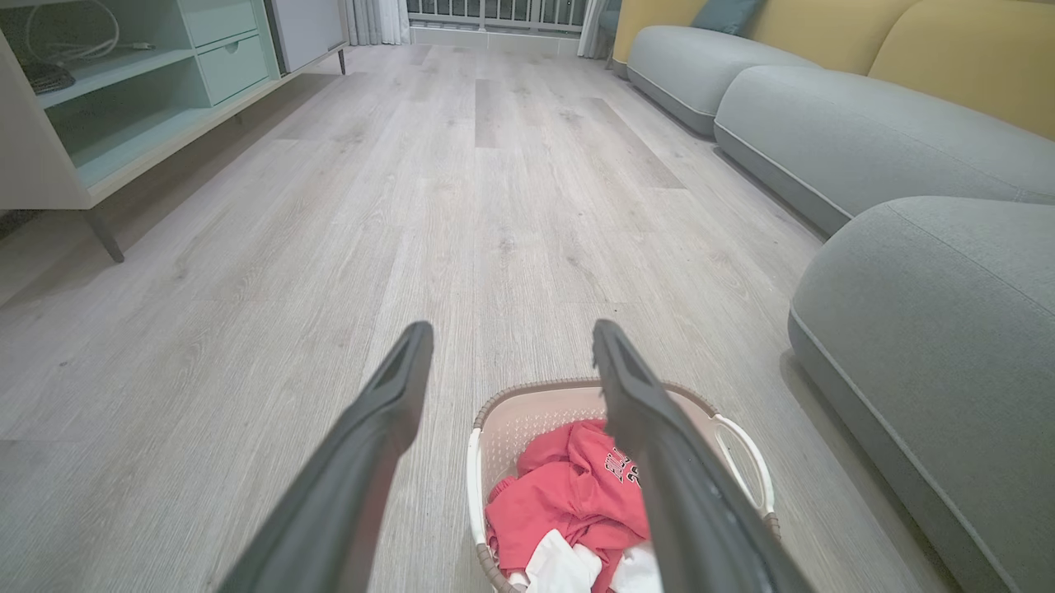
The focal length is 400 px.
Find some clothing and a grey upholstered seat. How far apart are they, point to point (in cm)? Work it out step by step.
Clothing: at (573, 495), depth ≈ 46.7 cm
Grey upholstered seat: at (847, 141), depth ≈ 107.2 cm
Difference across the image ≈ 105.0 cm
Depth difference = 107.2 - 46.7 = 60.5 cm
Distance = √(difference across the image² + depth difference²) = √(105.0² + 60.5²) = 121.2 cm
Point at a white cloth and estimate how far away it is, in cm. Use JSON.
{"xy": [643, 571], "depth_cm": 42.0}
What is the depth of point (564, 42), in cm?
364.6
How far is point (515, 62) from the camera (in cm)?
319.4
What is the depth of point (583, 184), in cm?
139.0
